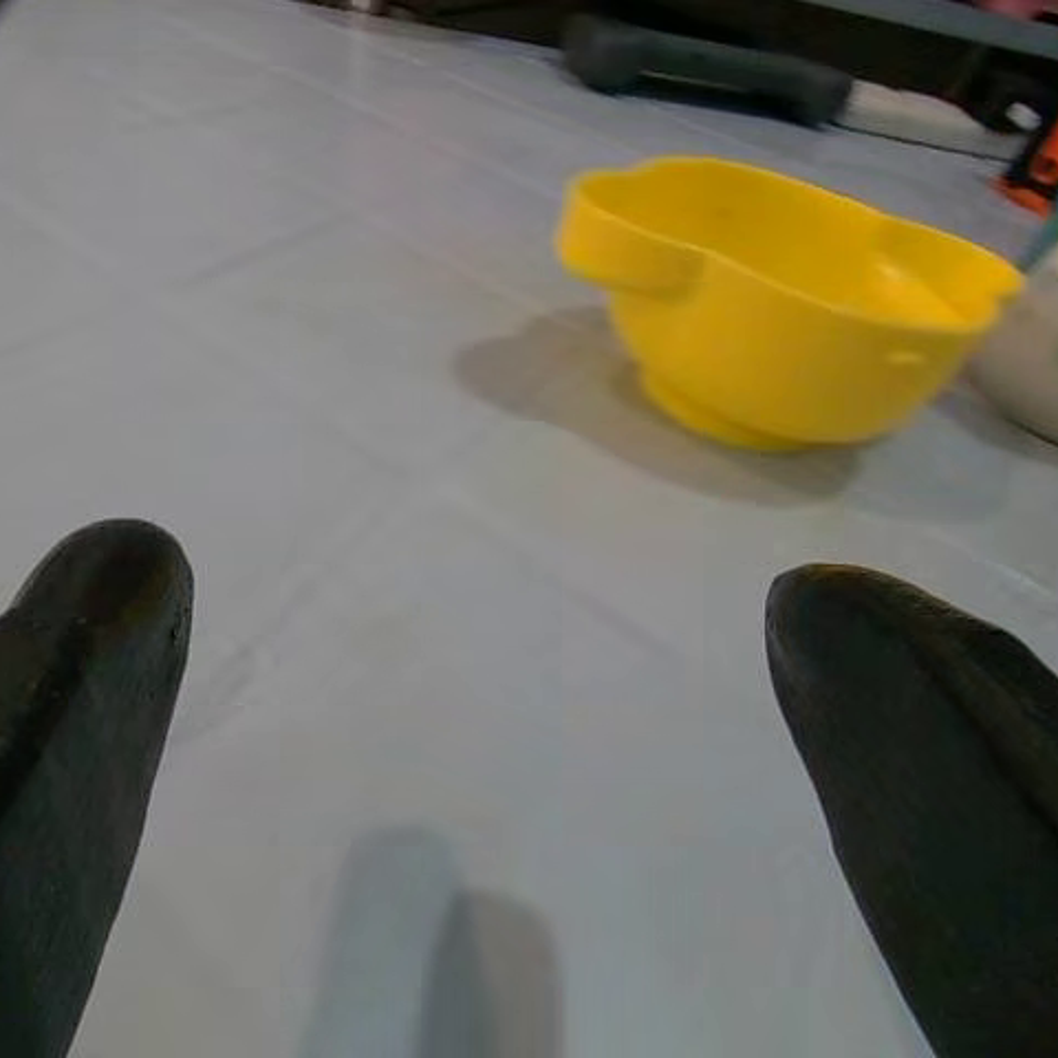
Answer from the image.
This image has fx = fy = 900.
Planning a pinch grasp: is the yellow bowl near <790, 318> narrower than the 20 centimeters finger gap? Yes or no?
yes
